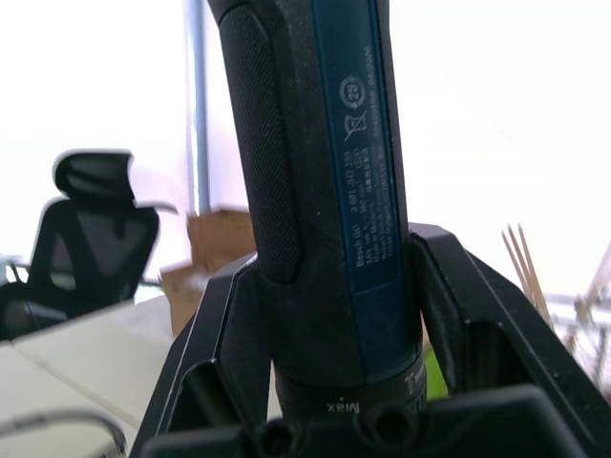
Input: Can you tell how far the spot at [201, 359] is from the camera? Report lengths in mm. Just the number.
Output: 61
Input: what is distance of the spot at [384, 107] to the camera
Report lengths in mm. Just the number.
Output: 70
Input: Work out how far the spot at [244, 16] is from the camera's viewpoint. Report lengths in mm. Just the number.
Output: 65
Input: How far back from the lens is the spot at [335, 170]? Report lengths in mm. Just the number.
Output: 68
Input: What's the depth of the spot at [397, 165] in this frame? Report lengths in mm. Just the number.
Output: 74
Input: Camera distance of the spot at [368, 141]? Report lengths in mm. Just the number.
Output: 69
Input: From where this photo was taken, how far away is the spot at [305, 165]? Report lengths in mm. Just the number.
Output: 68
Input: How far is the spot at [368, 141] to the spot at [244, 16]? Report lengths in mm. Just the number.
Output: 31
